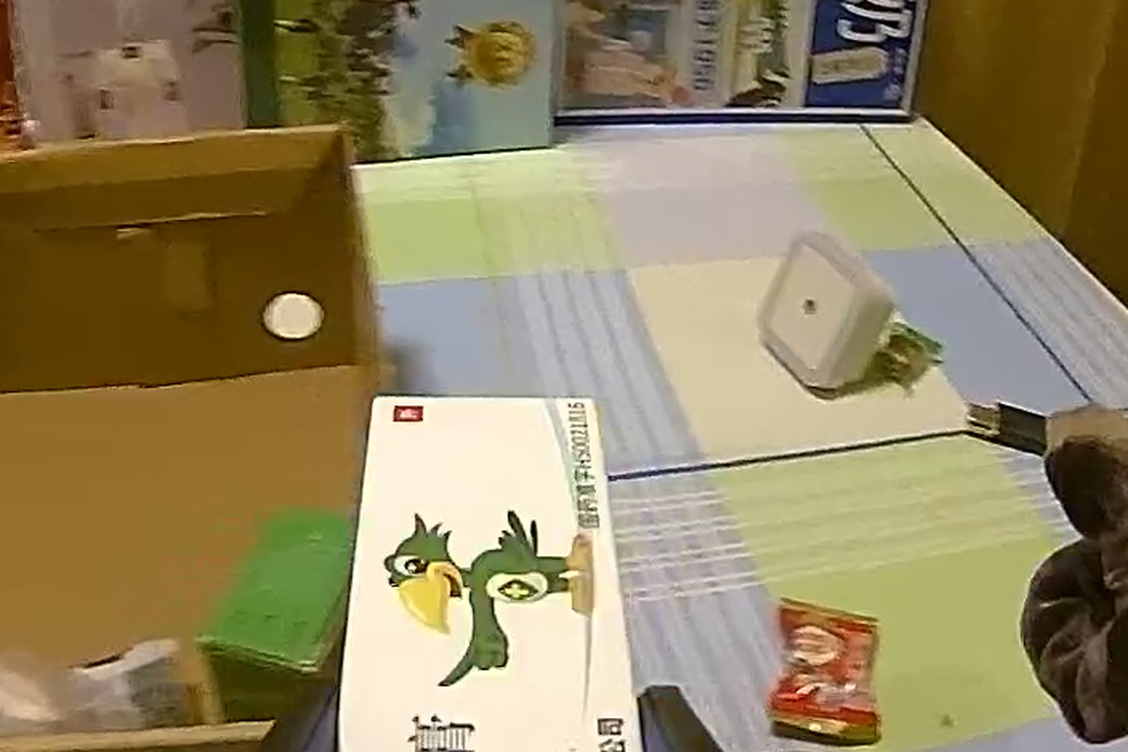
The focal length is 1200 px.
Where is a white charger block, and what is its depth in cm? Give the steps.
Location: (822, 318)
Endpoints: (796, 381), (859, 255)
Span in pixels = √((859 - 796)² + (381 - 255)²) = 141 px
Actual span ≈ 7.2 cm
Distance from the camera = focal length × actual span / span in pixels = 1200 × 7.2 / 141 = 61.3 cm
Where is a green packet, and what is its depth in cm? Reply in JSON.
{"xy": [281, 598], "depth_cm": 30.3}
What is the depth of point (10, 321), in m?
0.55
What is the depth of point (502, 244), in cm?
70.7
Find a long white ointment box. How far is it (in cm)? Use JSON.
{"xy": [489, 671], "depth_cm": 15.0}
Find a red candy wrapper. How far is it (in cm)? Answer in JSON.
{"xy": [822, 671], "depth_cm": 42.3}
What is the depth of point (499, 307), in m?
0.65
